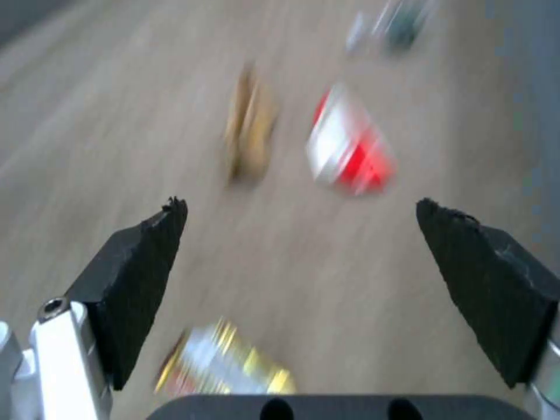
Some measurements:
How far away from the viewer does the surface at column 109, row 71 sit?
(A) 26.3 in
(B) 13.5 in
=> (A)
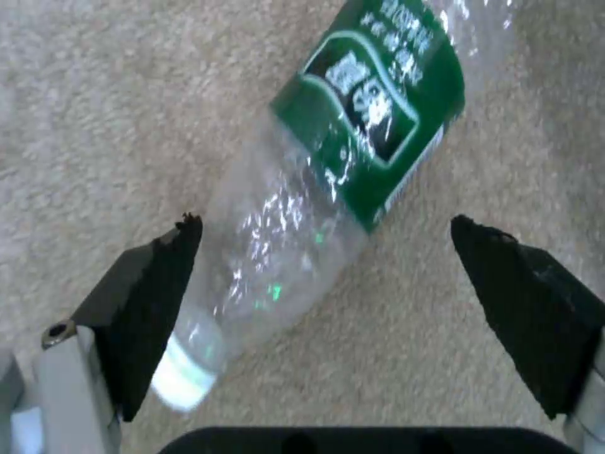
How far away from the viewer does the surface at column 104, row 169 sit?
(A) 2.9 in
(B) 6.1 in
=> (B)
